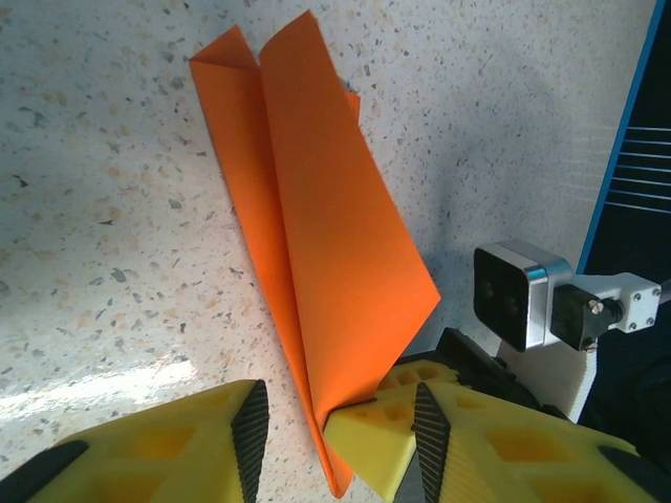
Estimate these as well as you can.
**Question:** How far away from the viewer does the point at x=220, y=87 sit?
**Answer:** About 12.4 centimeters from the camera.

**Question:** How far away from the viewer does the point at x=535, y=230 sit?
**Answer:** About 37.8 centimeters from the camera.

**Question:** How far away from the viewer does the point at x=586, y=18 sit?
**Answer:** About 33.9 centimeters from the camera.

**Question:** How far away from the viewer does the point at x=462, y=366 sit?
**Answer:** About 20.7 centimeters from the camera.

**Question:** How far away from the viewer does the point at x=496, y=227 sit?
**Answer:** About 31.1 centimeters from the camera.

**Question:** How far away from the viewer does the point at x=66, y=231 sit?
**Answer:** About 10.6 centimeters from the camera.

